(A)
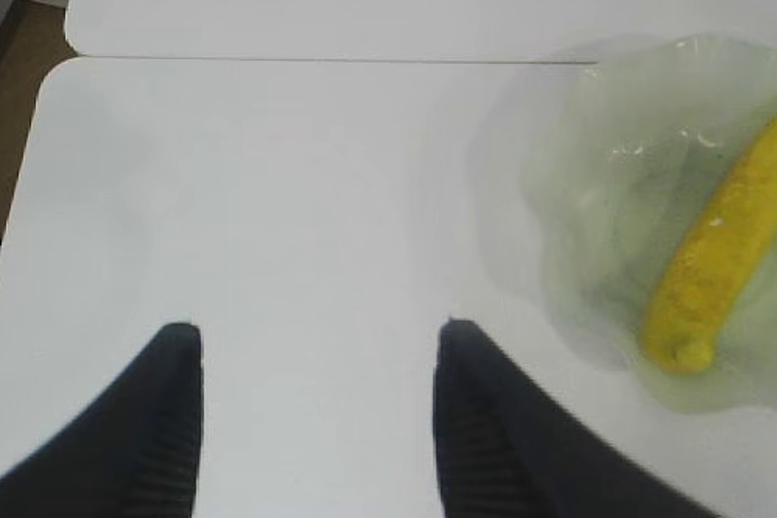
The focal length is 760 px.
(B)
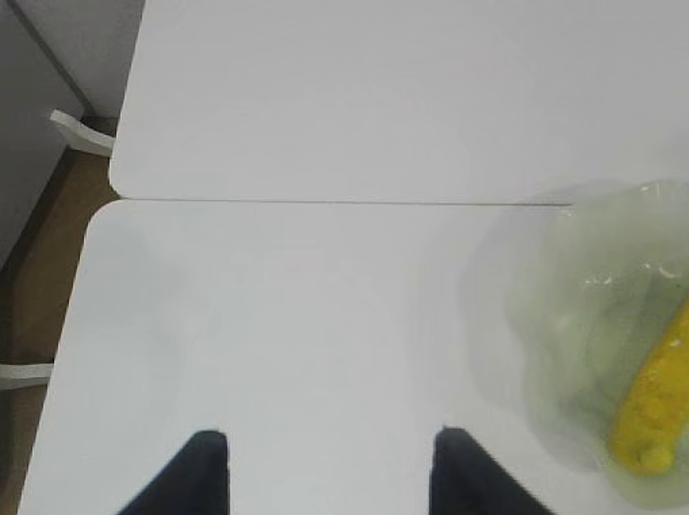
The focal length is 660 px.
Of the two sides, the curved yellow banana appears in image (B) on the right.
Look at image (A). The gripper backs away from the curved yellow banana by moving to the left.
